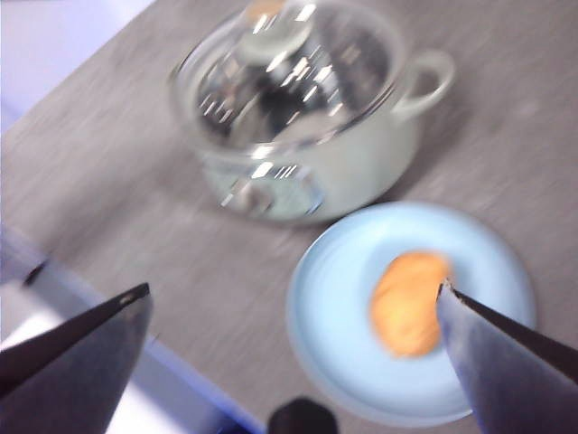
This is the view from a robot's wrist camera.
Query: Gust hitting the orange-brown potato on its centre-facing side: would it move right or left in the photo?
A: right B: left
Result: A
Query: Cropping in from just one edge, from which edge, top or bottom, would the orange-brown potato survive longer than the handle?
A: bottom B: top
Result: B
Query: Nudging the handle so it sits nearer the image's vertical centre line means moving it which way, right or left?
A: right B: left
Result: B
